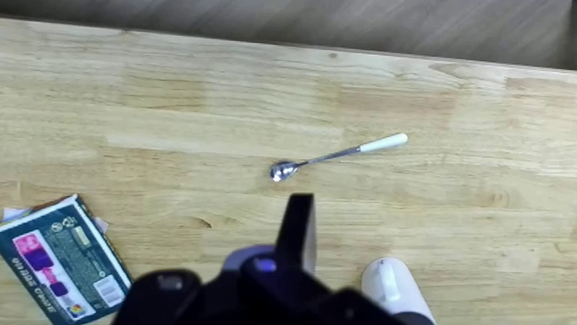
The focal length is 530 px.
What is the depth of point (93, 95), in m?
0.61
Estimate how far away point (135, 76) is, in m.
0.61
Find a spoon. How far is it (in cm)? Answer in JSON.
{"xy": [283, 168], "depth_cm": 66.2}
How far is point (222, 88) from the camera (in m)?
0.62
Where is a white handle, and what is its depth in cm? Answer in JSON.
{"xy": [392, 141], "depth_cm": 66.7}
